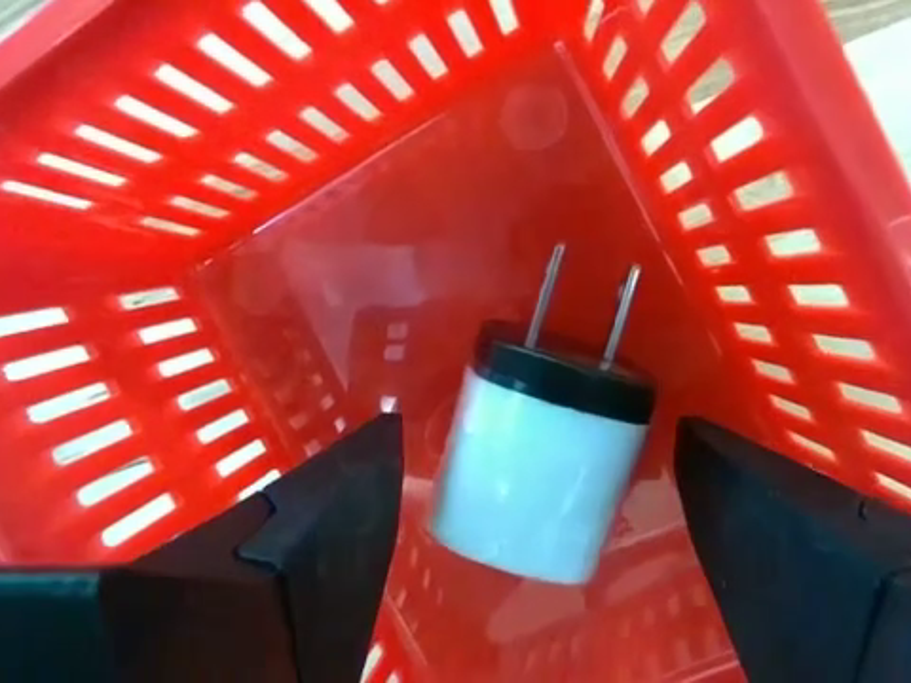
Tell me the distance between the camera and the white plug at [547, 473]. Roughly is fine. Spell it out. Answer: ten centimetres
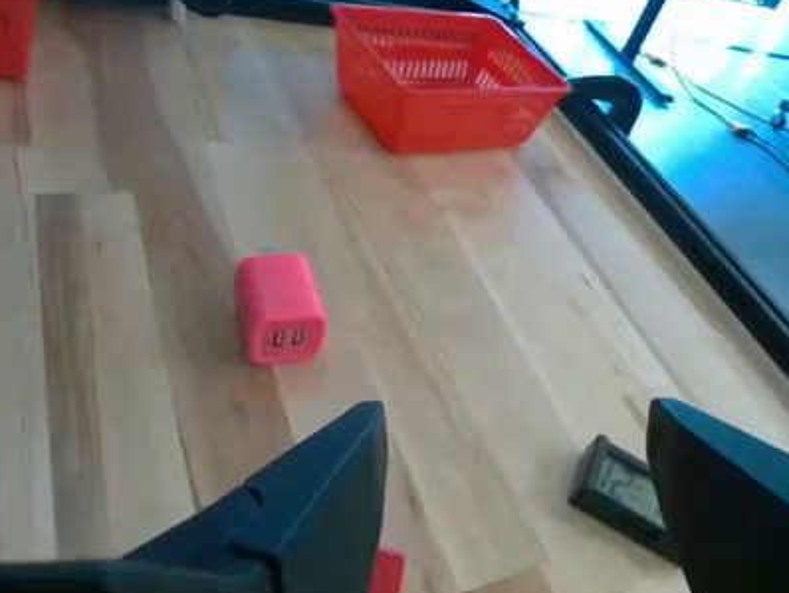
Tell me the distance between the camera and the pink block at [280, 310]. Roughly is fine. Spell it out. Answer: twenty-eight centimetres
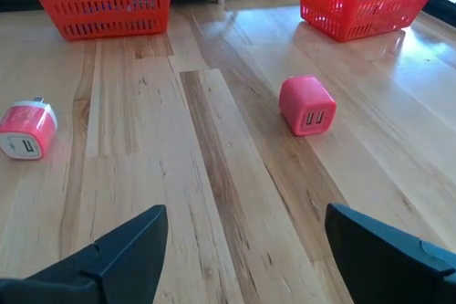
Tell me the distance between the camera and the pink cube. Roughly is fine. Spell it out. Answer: twenty-three centimetres
